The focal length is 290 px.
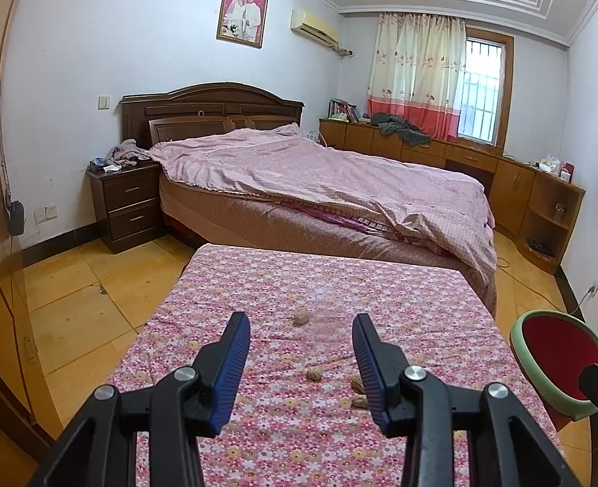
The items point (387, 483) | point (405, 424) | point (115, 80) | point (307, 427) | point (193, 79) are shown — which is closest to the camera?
point (405, 424)

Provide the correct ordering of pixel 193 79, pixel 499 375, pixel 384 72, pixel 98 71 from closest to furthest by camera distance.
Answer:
1. pixel 499 375
2. pixel 98 71
3. pixel 193 79
4. pixel 384 72

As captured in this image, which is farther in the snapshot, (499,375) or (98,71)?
(98,71)

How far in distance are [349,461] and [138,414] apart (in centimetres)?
23.9

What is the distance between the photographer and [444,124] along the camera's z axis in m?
2.89

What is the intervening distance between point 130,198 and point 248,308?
59.55 inches

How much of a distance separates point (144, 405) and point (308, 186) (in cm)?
122.6

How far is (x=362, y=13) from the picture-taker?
2952mm

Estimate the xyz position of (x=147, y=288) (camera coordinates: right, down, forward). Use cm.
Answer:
(-77.0, 22.7, 129.2)

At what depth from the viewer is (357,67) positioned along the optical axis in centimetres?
334.1

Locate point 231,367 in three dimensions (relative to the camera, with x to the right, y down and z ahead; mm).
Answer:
(-23, 41, 88)

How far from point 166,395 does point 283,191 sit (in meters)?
1.19

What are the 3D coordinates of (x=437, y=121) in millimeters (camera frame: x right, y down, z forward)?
(1662, -1472, 2926)

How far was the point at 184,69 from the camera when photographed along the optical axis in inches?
71.45

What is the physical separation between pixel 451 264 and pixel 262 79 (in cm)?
254.5

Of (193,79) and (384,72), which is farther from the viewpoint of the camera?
(384,72)

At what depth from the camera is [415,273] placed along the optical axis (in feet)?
1.82

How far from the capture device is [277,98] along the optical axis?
2.71m

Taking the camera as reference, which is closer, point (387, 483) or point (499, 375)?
point (387, 483)

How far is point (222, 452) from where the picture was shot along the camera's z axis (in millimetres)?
214

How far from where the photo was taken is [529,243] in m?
2.07

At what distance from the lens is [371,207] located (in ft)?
3.41

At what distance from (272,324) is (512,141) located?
355.4cm
